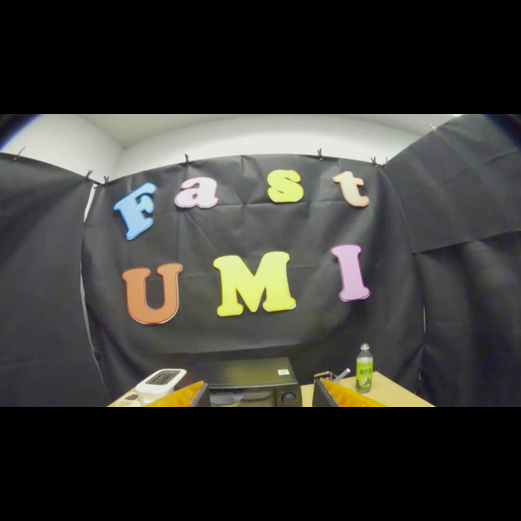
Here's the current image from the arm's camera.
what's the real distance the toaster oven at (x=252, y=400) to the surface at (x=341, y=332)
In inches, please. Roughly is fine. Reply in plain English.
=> The estimated distance from the surface at (x=341, y=332) to the toaster oven at (x=252, y=400) is 24 in.
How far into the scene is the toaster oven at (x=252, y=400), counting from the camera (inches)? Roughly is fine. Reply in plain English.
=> From the viewpoint of this photo, the toaster oven at (x=252, y=400) is 17 in away.
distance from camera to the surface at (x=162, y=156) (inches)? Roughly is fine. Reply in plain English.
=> From the lens, the surface at (x=162, y=156) is about 51 in away.
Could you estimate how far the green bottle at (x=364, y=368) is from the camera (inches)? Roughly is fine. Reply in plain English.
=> Along the camera's viewing axis, the green bottle at (x=364, y=368) is 23 in out.
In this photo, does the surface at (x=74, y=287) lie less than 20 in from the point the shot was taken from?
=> No
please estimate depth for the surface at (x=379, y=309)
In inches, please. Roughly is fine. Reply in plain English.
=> Judging by eye, the surface at (x=379, y=309) is 37 in from the camera.
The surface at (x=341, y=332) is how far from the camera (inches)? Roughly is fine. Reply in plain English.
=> The z-distance from the camera to the surface at (x=341, y=332) is 35 in.
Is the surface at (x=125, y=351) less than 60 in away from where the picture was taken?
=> Yes
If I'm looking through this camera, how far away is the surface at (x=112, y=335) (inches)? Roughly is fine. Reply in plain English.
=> In camera coordinates, the surface at (x=112, y=335) has a depth of 33 in.
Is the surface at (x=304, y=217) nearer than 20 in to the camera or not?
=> No
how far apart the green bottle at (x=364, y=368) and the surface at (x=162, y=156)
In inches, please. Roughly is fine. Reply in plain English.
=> The surface at (x=162, y=156) lies at a distance from the green bottle at (x=364, y=368) of about 71 in.
